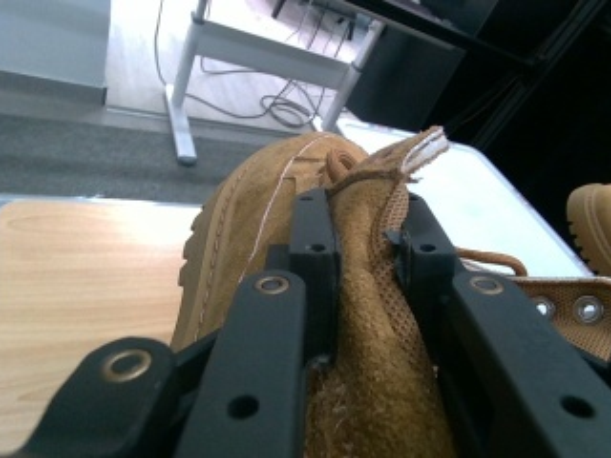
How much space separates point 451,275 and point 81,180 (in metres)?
1.418

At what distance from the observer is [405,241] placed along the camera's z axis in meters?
0.090

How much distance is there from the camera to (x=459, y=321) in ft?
0.234

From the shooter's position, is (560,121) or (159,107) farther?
(159,107)

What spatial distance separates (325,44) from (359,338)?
2741 mm

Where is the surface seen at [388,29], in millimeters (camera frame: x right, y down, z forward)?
(389, -932, 1908)

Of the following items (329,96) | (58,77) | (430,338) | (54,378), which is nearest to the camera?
(430,338)

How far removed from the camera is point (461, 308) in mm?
71

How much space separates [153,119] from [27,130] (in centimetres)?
43.7

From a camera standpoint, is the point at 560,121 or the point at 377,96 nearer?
the point at 560,121

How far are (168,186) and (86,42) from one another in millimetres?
549

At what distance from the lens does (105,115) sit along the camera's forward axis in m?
1.558

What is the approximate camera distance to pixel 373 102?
2.076 meters

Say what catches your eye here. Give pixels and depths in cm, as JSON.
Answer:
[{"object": "tongue", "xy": [373, 277], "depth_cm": 9.0}]

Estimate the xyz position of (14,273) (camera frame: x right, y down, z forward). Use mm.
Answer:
(-246, 38, 362)

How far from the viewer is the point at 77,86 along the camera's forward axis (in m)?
1.513

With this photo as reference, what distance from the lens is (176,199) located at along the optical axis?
1409 millimetres

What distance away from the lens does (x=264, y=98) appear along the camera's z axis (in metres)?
2.180
